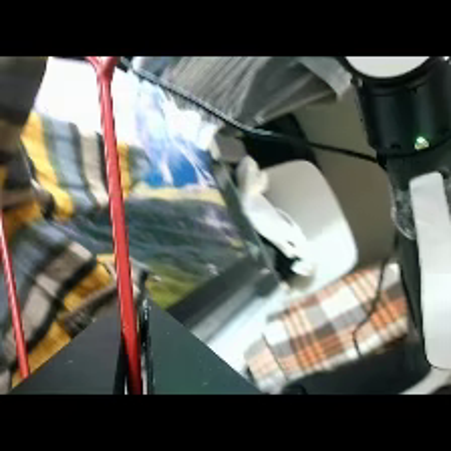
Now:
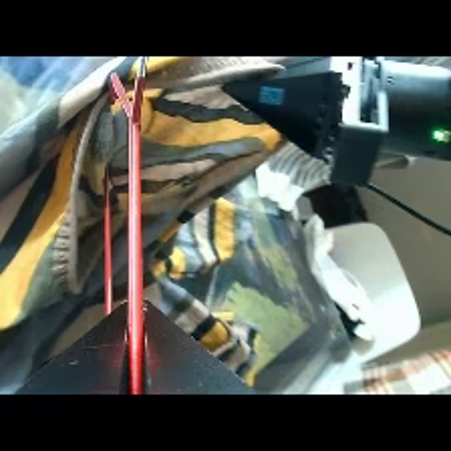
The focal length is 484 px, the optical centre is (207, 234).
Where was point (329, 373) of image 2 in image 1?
[251, 308]
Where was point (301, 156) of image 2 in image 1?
[209, 92]
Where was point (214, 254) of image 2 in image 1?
[107, 195]
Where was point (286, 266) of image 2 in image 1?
[204, 207]
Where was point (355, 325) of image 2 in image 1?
[292, 262]
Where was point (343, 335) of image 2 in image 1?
[270, 272]
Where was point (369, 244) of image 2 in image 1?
[303, 182]
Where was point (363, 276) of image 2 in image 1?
[298, 214]
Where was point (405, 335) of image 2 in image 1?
[342, 268]
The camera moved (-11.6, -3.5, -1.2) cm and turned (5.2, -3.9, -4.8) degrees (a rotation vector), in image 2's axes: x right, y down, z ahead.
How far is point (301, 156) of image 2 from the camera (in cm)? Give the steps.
Match in image 1: (209, 92)
Lens distortion: small
With the camera's turn undone = (209, 92) rotated by (-5.2, 3.9, 4.8) degrees = (251, 140)
Disparity in x = 251 - 301 = -50 px
Pixels from centre = 251 - 207 = 44 px
Depth = (focal length · move right - pixels from centre · move ahead) / disparity = (484 · (-11.6) - 44 · (-1.2)) / (-50) = (-5614.4 - (-52.8)) / (-50) = -5561.6 / (-50) = 111.2 cm
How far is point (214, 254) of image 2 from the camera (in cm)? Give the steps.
Match in image 1: (107, 195)
Lens distortion: small
With the camera's turn undone = (107, 195) rotated by (-5.2, 3.9, 4.8) degrees = (143, 232)
Disparity in x = 143 - 214 = -71 px
Pixels from centre = 143 - 207 = -64 px
Depth = (focal length · move right - pixels from centre · move ahead) / disparity = (484 · (-11.6) - (-64) · (-1.2)) / (-71) = (-5614.4 - 76.8) / (-71) = -5691.2 / (-71) = 80.2 cm
